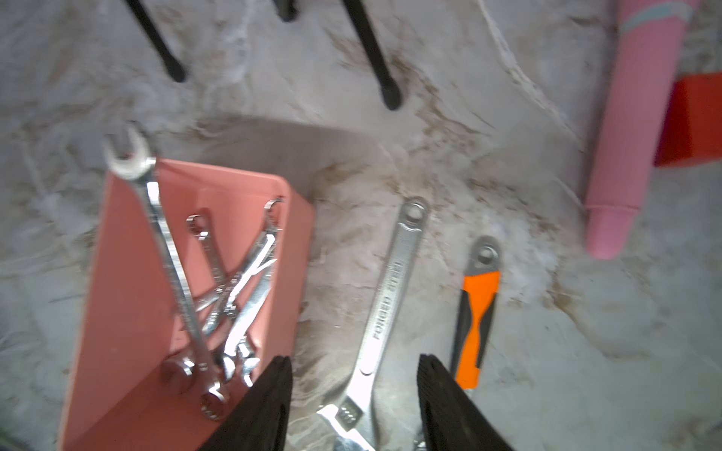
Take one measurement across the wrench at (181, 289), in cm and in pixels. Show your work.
Physical size ≈ 23.2 cm
Endpoints: (130, 155), (226, 407)
Size in the image = √((226 − 130)² + (407 − 155)²) = 270 px
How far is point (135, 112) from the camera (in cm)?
30.5
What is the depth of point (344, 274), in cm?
25.2
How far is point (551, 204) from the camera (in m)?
0.22
